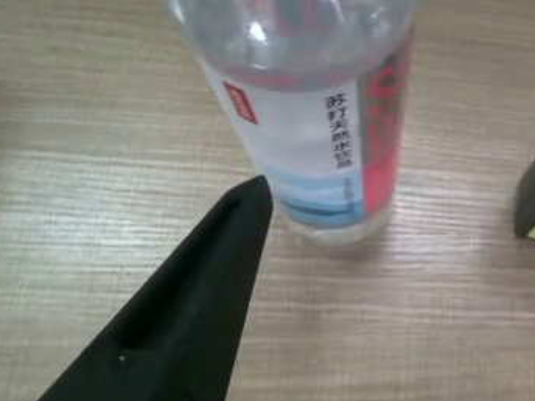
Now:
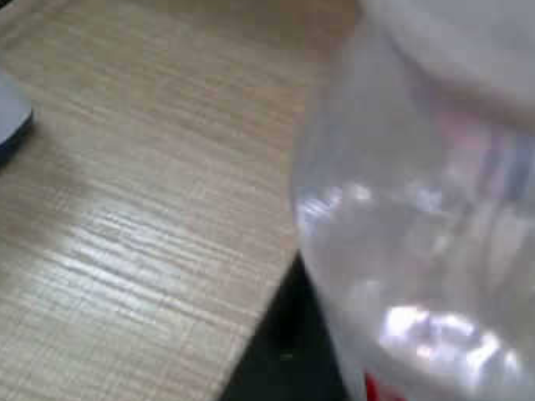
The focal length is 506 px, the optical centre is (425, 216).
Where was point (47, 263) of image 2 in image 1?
[13, 159]
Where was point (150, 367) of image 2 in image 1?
[117, 206]
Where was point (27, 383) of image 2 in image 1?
[36, 237]
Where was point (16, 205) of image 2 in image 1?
out of view
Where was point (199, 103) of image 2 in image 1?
[80, 8]
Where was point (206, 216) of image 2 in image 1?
[119, 94]
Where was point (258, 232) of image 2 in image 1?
[163, 94]
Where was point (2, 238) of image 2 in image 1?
out of view
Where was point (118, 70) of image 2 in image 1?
[1, 0]
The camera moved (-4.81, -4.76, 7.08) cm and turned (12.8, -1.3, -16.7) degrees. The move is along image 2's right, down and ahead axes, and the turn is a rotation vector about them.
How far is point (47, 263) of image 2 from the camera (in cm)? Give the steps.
Match in image 1: (13, 159)
Lens distortion: too large to triangulate
Estimated depth: about 19.2 cm
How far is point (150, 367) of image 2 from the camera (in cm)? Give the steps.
Match in image 1: (117, 206)
Lens distortion: small
With the camera's turn undone = (117, 206) rotated by (-12.8, 1.3, 16.7) degrees = (131, 232)
Parallax in y = 232 - 367 = -135 px
Pixels from centre = 232 - 216 = 16 px
Depth = (focal length * move down - pixels from centre * move ahead) / parallax = (506 * (-4.76) - 16 * 7.08) / (-135) = (-2408.56 - 113.28) / (-135) = -2521.84 / (-135) = 18.7 cm
